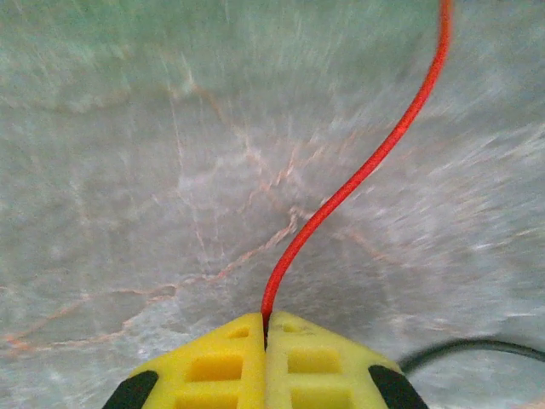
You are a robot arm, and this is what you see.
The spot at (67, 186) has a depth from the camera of fourteen centimetres.
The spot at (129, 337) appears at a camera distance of thirteen centimetres.
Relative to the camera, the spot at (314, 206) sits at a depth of thirteen centimetres.
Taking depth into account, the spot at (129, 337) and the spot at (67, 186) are seven centimetres apart.
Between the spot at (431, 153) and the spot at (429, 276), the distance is four centimetres.
